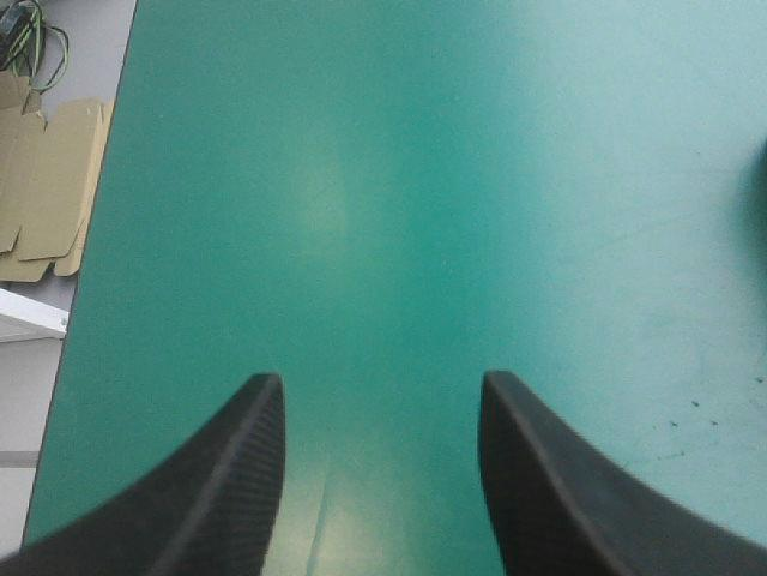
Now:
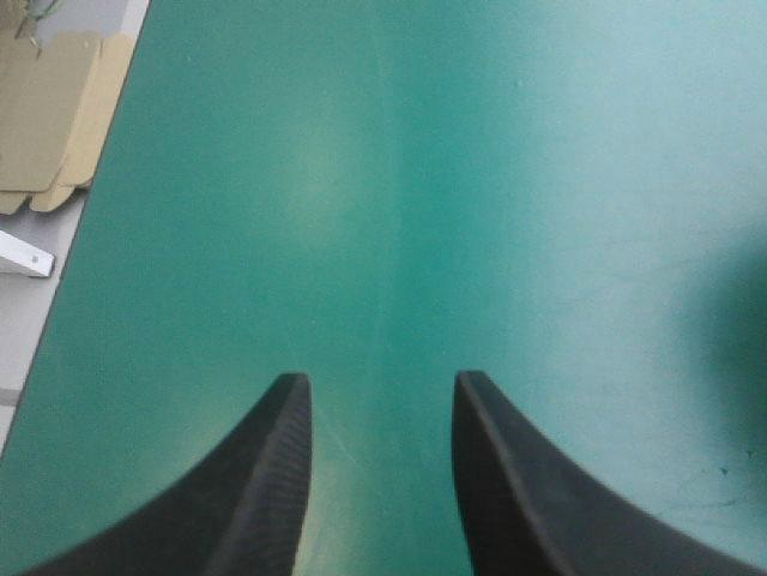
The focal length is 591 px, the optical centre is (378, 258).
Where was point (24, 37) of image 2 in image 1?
[30, 112]
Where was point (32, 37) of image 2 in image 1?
[38, 111]
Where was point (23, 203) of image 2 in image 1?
[47, 269]
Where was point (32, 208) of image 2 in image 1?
[56, 273]
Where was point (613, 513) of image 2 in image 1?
on the gripper
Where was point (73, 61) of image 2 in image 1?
[78, 129]
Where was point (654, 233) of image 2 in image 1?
[591, 217]
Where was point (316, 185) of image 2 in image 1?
[284, 215]
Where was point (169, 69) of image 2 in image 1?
[144, 128]
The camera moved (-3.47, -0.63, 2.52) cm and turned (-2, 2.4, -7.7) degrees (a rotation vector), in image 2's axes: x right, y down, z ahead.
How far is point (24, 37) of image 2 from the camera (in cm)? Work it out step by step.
Match in image 1: (30, 112)
Lens distortion: small
With the camera's turn undone = (30, 112) rotated by (2, -2.4, 7.7) degrees = (17, 37)
Shift in x = 17 - 24 = -7 px, too small to triangulate
Depth ~ 167.4 cm
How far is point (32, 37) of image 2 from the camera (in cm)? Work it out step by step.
Match in image 1: (38, 111)
Lens distortion: small
With the camera's turn undone = (38, 111) rotated by (2, -2.4, 7.7) degrees = (26, 37)
Shift in x = 26 - 32 = -6 px, too small to triangulate
Depth ~ 166.8 cm
